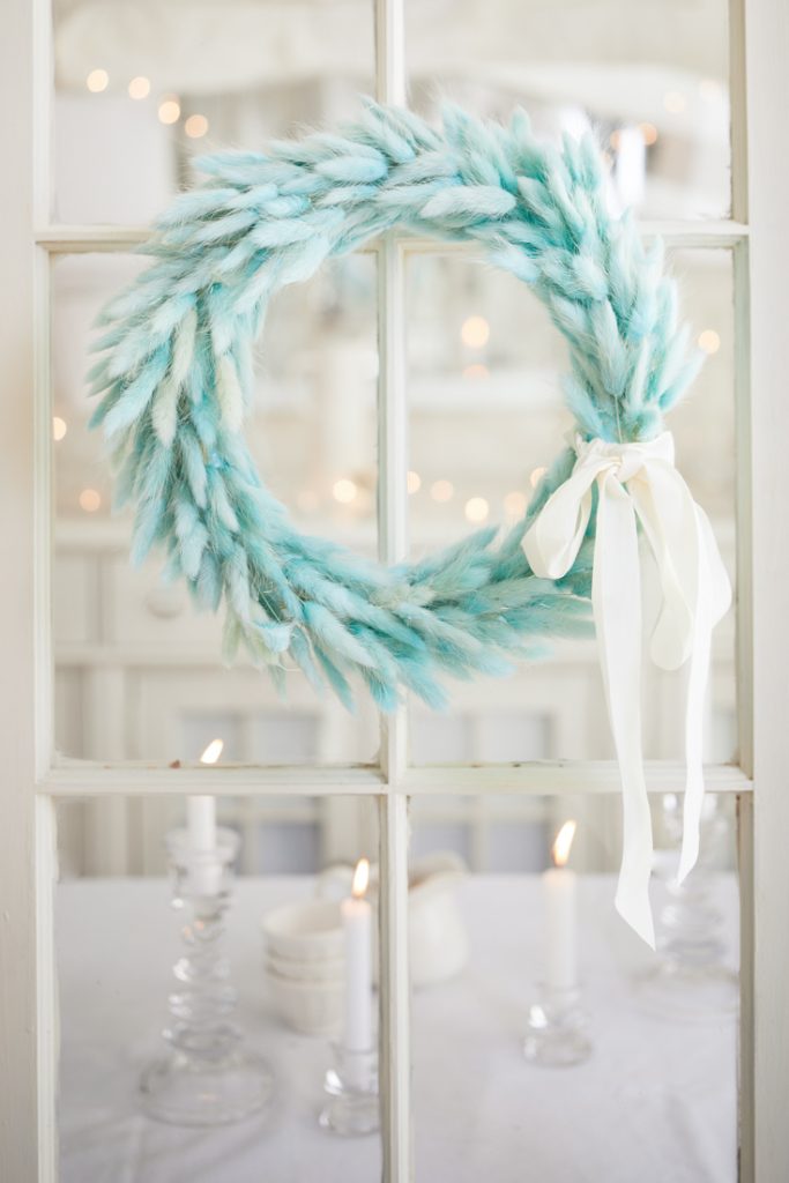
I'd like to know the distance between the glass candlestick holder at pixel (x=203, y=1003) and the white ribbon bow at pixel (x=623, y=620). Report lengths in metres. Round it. approx 0.46 m
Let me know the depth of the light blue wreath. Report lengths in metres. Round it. Roughly 0.99 m.
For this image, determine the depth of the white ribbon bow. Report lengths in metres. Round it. 0.98 m or so.
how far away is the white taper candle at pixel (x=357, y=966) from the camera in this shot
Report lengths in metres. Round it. The depth is 1.16 m.
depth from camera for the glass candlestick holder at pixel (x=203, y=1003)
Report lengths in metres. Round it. It's about 1.20 m away.
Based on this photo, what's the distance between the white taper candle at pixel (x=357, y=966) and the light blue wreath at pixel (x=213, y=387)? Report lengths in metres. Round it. The distance is about 0.44 m.
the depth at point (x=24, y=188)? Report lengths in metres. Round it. Looks like 1.04 m.
